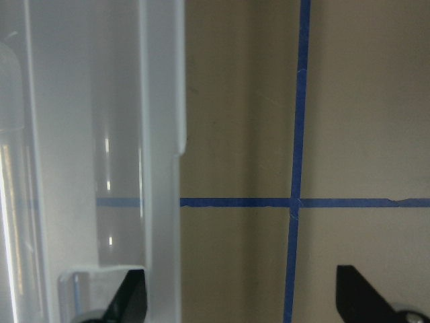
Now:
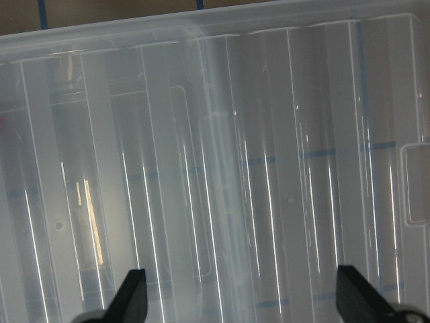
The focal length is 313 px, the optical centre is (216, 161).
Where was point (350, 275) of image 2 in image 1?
on the gripper
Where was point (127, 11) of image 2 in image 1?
out of view
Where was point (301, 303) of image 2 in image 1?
out of view
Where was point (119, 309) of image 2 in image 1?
on the gripper
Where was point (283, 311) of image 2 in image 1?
out of view
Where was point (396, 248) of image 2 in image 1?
out of view
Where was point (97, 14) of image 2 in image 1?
out of view
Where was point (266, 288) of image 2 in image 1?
out of view
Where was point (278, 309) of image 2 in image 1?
out of view
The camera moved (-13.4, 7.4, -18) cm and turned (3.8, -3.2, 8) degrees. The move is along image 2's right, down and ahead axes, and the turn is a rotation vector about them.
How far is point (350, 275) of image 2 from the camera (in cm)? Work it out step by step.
In image 1: it moves with the camera, so can't triangulate
Depth by eye ≈ 13.2 cm
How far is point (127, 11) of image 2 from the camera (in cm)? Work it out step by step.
In image 1: out of view, so can't triangulate
Depth by eye ≈ 47.9 cm
